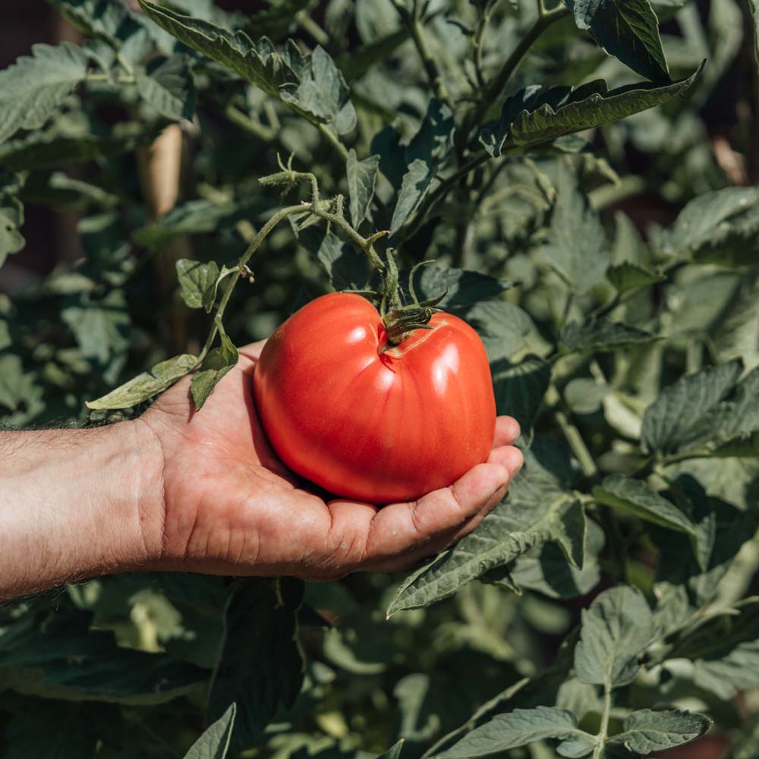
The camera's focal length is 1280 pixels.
<question>At what distance from the camera does the ripe tomato at (376, 400) appear?</question>
<answer>22.4 inches</answer>
<question>Depth reading at the green leaf at (572, 111)?</question>
<answer>21.0 inches</answer>
<question>Find the true width of the ripe tomato at (376, 400).</question>
<answer>4.4 inches</answer>
<question>how long is the green leaf at (572, 111)</question>
<answer>3.9 inches</answer>
<question>How far apart are the green leaf at (572, 111) and the ripe tomato at (376, 400) in real space, point to point?</question>
<answer>5.9 inches</answer>
